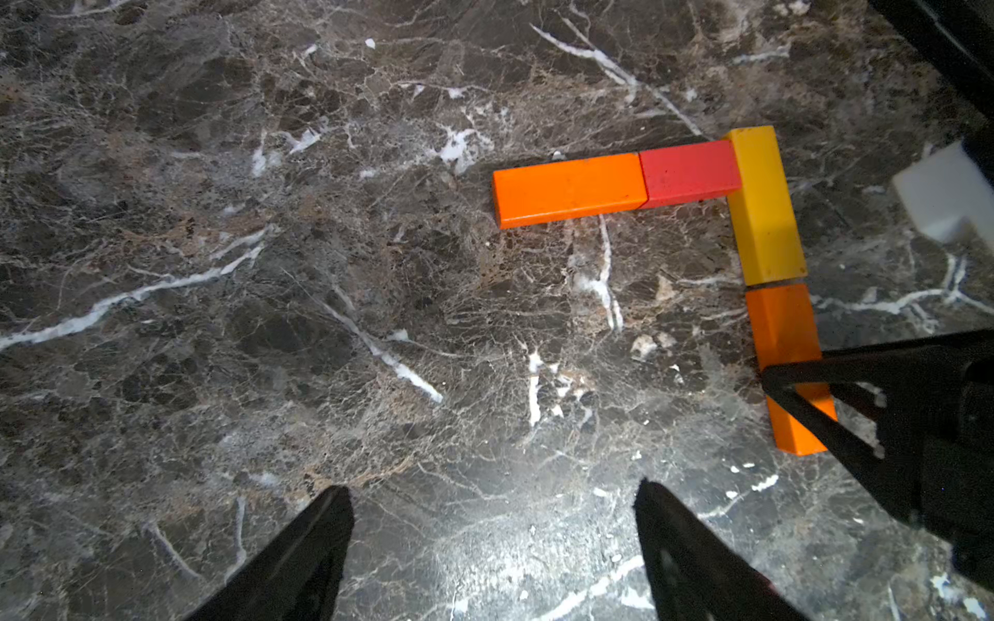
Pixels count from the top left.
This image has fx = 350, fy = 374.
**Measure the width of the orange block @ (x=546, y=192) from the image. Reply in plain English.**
The breadth of the orange block @ (x=546, y=192) is about 3.2 cm.

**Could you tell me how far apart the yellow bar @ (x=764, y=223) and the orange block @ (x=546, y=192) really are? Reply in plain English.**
distance from the yellow bar @ (x=764, y=223) to the orange block @ (x=546, y=192) is roughly 13.3 cm

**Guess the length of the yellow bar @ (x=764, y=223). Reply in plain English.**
The span of the yellow bar @ (x=764, y=223) along its longest direction is 9.0 cm.

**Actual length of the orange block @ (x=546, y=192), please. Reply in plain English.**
Measured end to end, the orange block @ (x=546, y=192) is approximately 9.0 cm.

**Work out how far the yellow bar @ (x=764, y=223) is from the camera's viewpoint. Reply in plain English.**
Seen from the camera, the yellow bar @ (x=764, y=223) lies at a depth of 20.9 cm.

